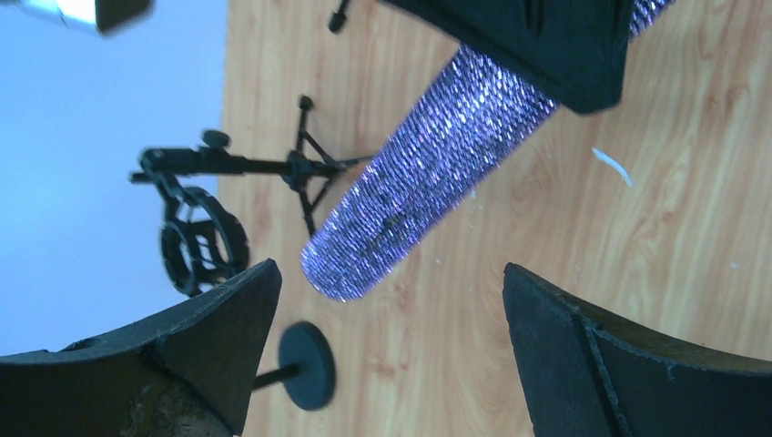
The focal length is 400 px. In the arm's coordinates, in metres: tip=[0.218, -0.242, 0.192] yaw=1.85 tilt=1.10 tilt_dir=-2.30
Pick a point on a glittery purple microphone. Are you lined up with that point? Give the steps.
Glittery purple microphone: at (481, 109)
Where the gripper would land if lowered vertically: (573, 243)
Gap right in the picture: about 0.035 m, ignoring height (the point only appears left of the landing spot because of the viewpoint)
Gap up in the picture: about 0.054 m
Picture right, in the arm's axes = (cos(yaw), sin(yaw)) = (cos(1.85), sin(1.85)) = (-0.276, 0.961)
Picture up, in the arm's axes = (-sin(yaw), cos(yaw)) = (-0.961, -0.276)
Move = gap right * picture right + gap up * picture up = 0.035 * (-0.276, 0.961) + 0.054 * (-0.961, -0.276) = (-0.062, 0.019) m
New position = tip + move = (0.218, -0.242) + (-0.062, 0.019) = (0.156, -0.223) m
Length of the move = sqrt((-0.062)^2 + 0.019^2) = 0.065 m
Lined up (within 0.02 m)? 0.065 >= 0.02, so no
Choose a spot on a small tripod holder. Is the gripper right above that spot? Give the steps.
Small tripod holder: at (202, 268)
Where the gripper would land if lowered vertically: (573, 243)
Gap right in the picture: about -0.171 m
Gap up in the picture: about -0.020 m
Picture right, in the arm's axes = (cos(yaw), sin(yaw)) = (cos(1.85), sin(1.85)) = (-0.276, 0.961)
Picture up, in the arm's axes = (-sin(yaw), cos(yaw)) = (-0.961, -0.276)
Move = gap right * picture right + gap up * picture up = -0.171 * (-0.276, 0.961) + (-0.020) * (-0.961, -0.276) = (0.066, -0.159) m
New position = tip + move = (0.218, -0.242) + (0.066, -0.159) = (0.284, -0.401) m
Length of the move = sqrt(0.066^2 + (-0.159)^2) = 0.172 m
Lined up (within 0.02 m)? 0.172 >= 0.02, so no
